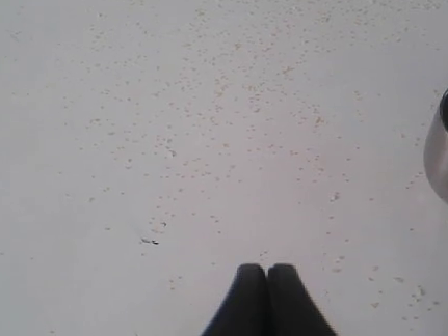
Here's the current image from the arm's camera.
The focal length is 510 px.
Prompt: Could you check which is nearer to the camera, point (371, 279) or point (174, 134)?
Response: point (371, 279)

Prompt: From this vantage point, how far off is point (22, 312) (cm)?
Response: 37.2 centimetres

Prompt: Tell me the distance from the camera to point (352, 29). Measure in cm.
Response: 46.2 centimetres

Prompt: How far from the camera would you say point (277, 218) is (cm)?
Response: 37.1 centimetres

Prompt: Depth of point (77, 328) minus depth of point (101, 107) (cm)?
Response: -11.4 centimetres

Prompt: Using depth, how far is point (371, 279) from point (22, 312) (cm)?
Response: 24.2 centimetres

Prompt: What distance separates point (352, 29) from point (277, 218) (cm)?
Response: 20.3 centimetres

